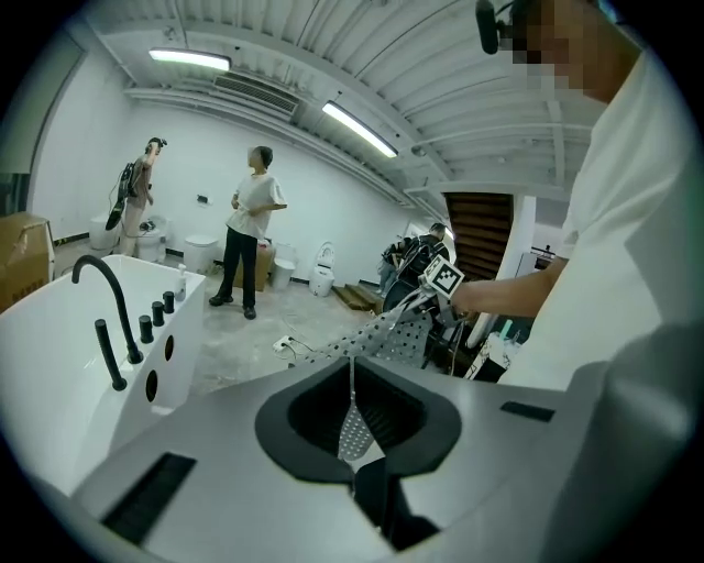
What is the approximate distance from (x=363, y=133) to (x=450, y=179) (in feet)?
4.980

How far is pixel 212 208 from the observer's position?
2138 millimetres

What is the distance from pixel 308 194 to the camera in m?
2.825

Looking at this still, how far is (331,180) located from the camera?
2.940m

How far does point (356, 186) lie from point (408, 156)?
1222 millimetres

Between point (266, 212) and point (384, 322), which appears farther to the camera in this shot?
point (266, 212)

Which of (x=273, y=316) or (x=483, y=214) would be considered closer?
(x=273, y=316)

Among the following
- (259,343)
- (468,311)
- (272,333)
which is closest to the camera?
(468,311)

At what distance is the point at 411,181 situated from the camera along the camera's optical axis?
9.822 ft

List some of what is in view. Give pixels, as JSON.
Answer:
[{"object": "mat", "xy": [352, 430]}]

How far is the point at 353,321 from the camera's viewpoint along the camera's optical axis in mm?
2511

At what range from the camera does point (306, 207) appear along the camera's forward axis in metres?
2.888

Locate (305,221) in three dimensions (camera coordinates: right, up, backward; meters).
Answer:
(-0.858, 1.067, -2.967)

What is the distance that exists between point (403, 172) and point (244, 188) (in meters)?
2.760

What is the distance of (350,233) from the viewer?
3.475 metres

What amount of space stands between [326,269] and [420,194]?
2.549 metres

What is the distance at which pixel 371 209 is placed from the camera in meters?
3.529

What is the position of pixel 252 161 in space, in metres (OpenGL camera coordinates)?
(-0.955, 1.139, -1.274)
